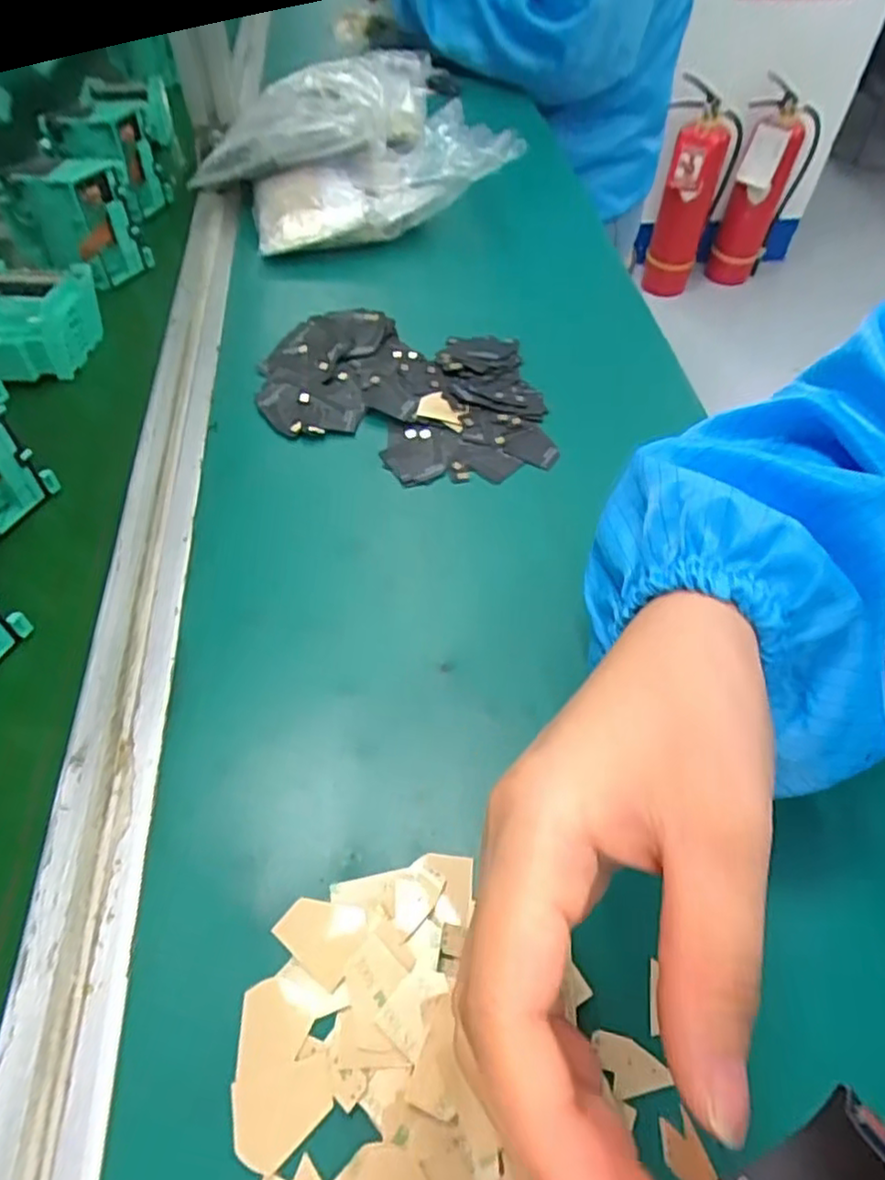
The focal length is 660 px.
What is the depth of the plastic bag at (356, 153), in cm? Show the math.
Endpoints: (190, 186), (524, 142)
Real span ≈ 27.9 cm
Span in pixels = √((524 - 190)² + (186 - 142)²) = 337 px
Distance from the camera = focal length × real span / span in pixels = 660 × 27.9 / 337 = 54.6 cm
